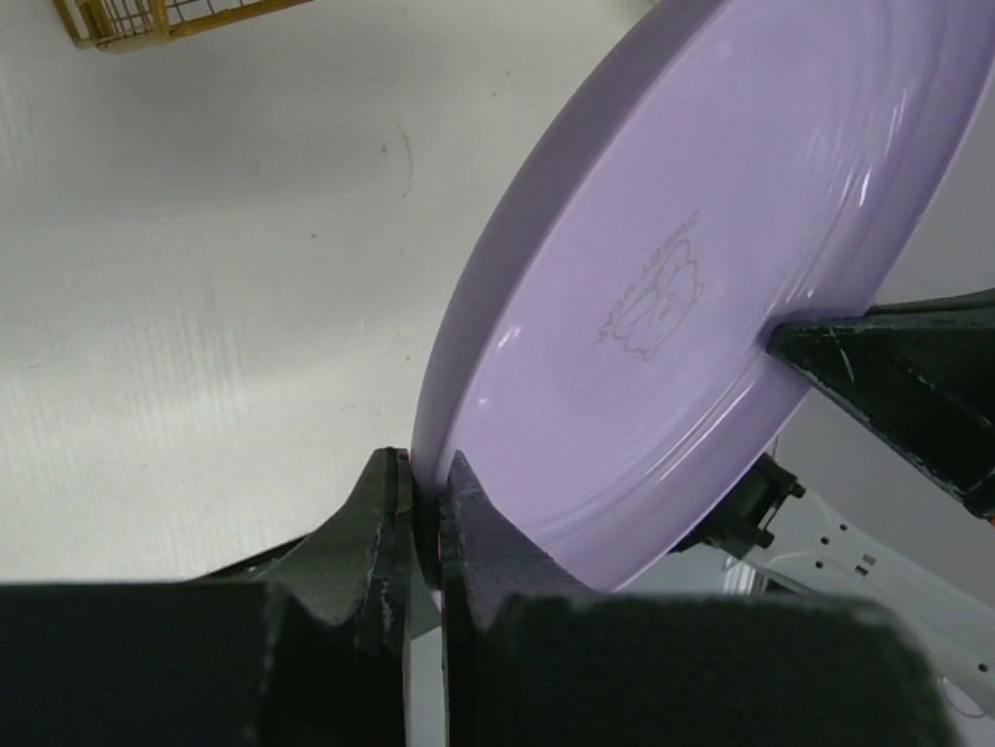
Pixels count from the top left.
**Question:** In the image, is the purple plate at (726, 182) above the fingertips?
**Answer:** Yes.

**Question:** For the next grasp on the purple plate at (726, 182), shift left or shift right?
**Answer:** The purple plate at (726, 182)? right.

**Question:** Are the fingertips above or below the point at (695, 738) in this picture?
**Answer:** The fingertips appear above the point at (695, 738) in the picture.

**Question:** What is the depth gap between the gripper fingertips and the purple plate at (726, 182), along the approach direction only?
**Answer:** Approximately 6.0 centimeters.

